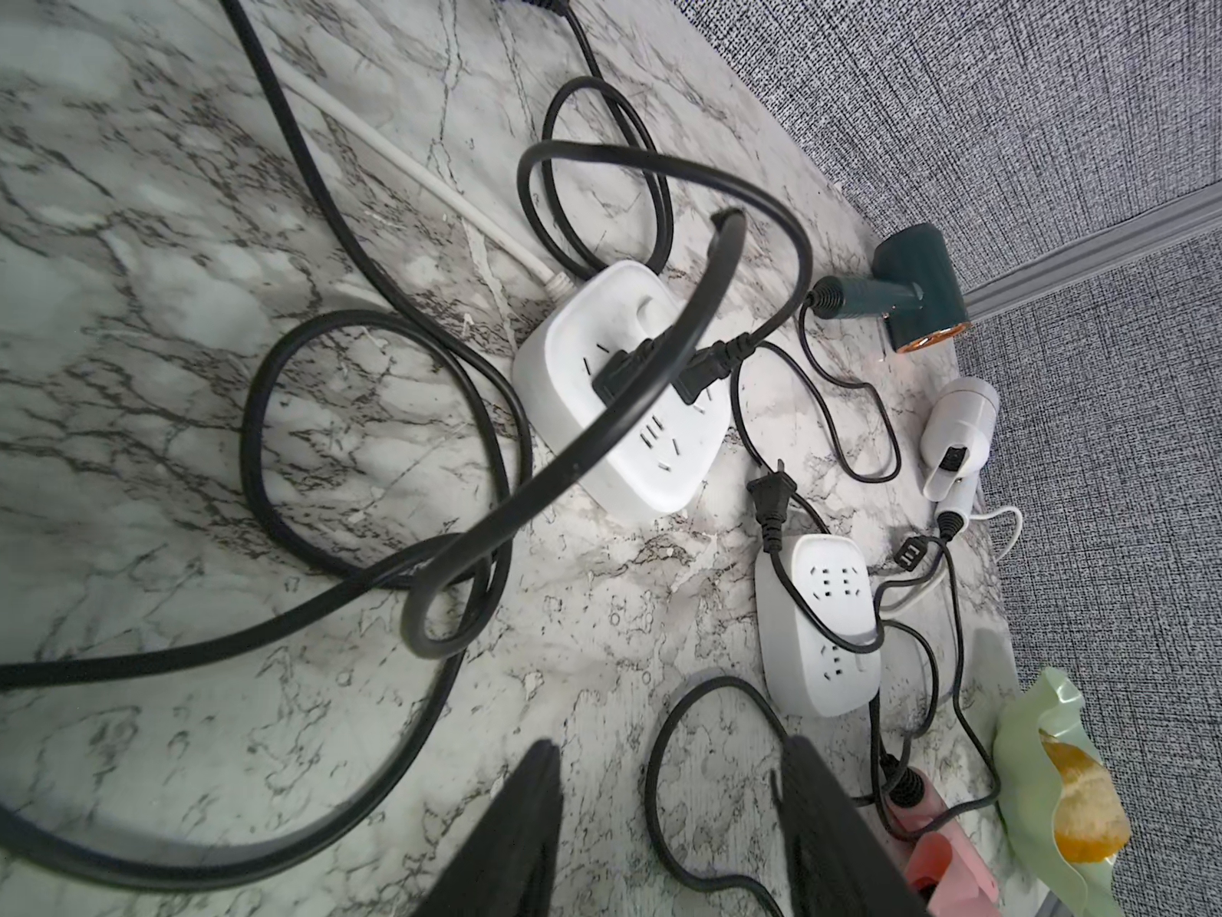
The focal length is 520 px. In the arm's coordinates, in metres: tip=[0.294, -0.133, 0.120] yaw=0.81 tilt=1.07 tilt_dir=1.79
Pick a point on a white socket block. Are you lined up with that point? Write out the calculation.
White socket block: at (643, 484)
Spot straight below the gripper: (662, 760)
Offset right in the picture: about 0.064 m, ignoring height (the point only appears left of the landing spot because of the viewpoint)
Offset up in the picture: about 0.082 m
Picture right, in the arm's axes = (cos(yaw), sin(yaw)) = (cos(0.81), sin(0.81)) = (0.689, 0.724)
Picture up, in the arm's axes = (-sin(yaw), cos(yaw)) = (-0.724, 0.689)
Move = offset right * picture right + offset up * picture up = 0.064 * (0.689, 0.724) + 0.082 * (-0.724, 0.689) = (-0.015, 0.103) m
Goal = tip + move = (0.294, -0.133) + (-0.015, 0.103) = (0.279, -0.030) m
Distance to move = sqrt((-0.015)^2 + 0.103^2) = 0.104 m
Lined up (within 0.02 m)? 0.104 >= 0.02, so no
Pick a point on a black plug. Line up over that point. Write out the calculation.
Black plug: at (772, 490)
Spot straight below the gripper: (662, 760)
Offset right in the picture: about 0.174 m
Offset up in the picture: about 0.105 m
Picture right, in the arm's axes = (cos(yaw), sin(yaw)) = (cos(0.81), sin(0.81)) = (0.689, 0.724)
Picture up, in the arm's axes = (-sin(yaw), cos(yaw)) = (-0.724, 0.689)
Move = offset right * picture right + offset up * picture up = 0.174 * (0.689, 0.724) + 0.105 * (-0.724, 0.689) = (0.044, 0.198) m
Goal = tip + move = (0.294, -0.133) + (0.044, 0.198) = (0.338, 0.065) m
Distance to move = sqrt(0.044^2 + 0.198^2) = 0.203 m
Lined up before the move (within 0.02 m)? 0.203 >= 0.02, so no
